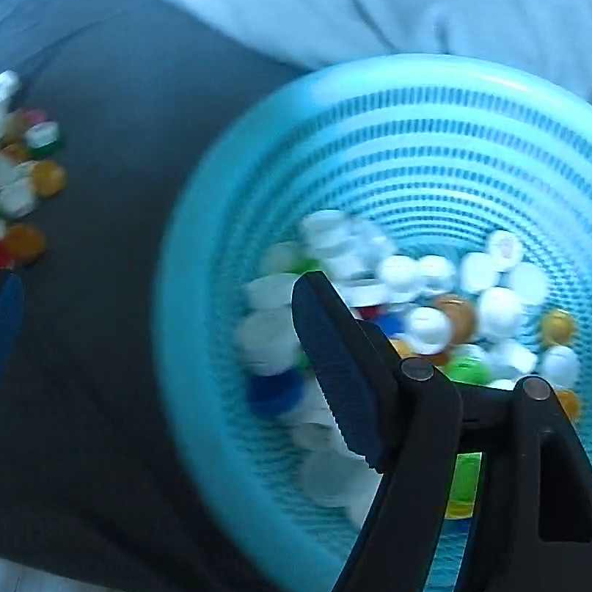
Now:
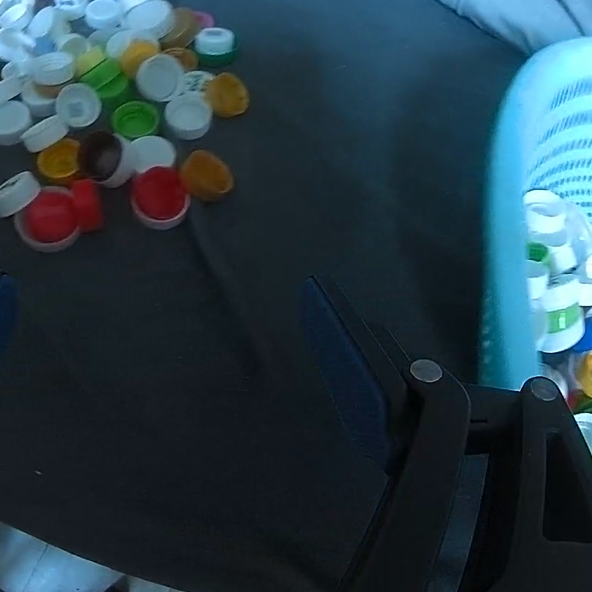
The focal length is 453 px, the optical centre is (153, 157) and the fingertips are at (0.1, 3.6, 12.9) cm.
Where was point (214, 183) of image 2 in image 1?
[30, 248]
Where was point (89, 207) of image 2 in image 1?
out of view
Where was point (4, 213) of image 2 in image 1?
out of view
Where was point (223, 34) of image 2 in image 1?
[48, 127]
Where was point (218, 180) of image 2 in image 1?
[34, 245]
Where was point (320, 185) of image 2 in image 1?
[118, 238]
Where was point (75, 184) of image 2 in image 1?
out of view
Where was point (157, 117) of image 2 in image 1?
out of view
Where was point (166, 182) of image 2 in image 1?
out of view
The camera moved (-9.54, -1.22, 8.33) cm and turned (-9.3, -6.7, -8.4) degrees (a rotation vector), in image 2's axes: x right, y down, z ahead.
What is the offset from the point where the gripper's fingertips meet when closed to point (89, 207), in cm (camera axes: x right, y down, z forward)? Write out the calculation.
In image 1: out of view, so can't triangulate
Estimated depth ≈ 24.7 cm
Right of the camera = (x - centre x) · depth / focal length = (89 - 153) · 24.7 / 453 = -3.5 cm
Down from the camera = (y - centre y) · depth / focal length = (207 - 157) · 24.7 / 453 = 2.7 cm
From the fingertips = (right, down, depth) - fingertips = (-3.5, 2.7, 24.7) - (0.1, 3.6, 12.9) = (-3.6, -0.9, 11.8) cm
Between the fingers? no
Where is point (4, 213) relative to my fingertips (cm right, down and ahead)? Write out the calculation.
In image 1: out of view, so can't triangulate
Estimated depth ≈ 25.1 cm
Right of the camera ≈ -8.6 cm
Down from the camera ≈ 3.3 cm
From the fingertips = (right, down, depth) - fingertips = (-8.6, 3.3, 25.1) - (0.1, 3.6, 12.9) = (-8.7, -0.3, 12.2) cm
Between the fingers? no
